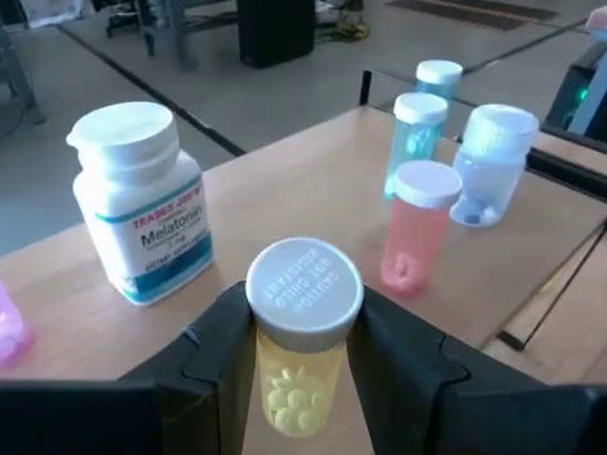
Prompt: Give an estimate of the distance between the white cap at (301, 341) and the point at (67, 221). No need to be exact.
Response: 76 in

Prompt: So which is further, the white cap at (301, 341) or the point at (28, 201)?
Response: the point at (28, 201)

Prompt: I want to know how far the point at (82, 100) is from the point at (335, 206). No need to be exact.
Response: 115 in

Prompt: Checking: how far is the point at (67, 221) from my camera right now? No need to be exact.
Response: 67 in

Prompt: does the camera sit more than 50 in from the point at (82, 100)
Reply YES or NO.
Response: YES

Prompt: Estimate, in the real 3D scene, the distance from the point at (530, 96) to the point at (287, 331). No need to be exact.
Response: 122 in

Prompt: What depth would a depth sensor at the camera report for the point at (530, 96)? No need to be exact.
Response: 107 in

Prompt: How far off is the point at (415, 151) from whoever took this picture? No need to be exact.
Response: 9 in

